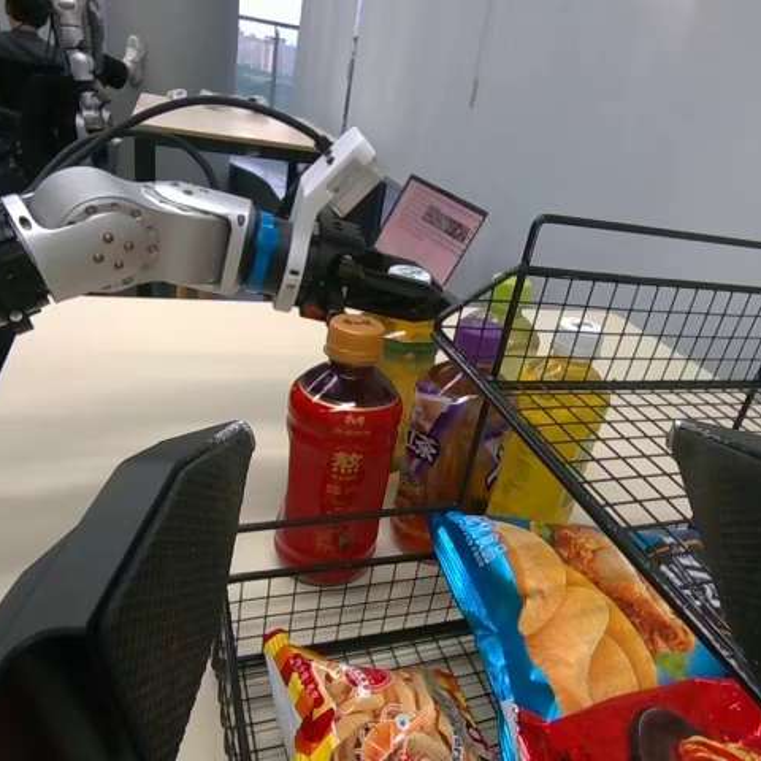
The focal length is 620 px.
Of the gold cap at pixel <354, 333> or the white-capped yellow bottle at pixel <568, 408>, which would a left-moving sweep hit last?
the gold cap
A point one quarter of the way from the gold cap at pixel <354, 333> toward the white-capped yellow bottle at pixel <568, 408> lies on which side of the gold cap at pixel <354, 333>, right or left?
right
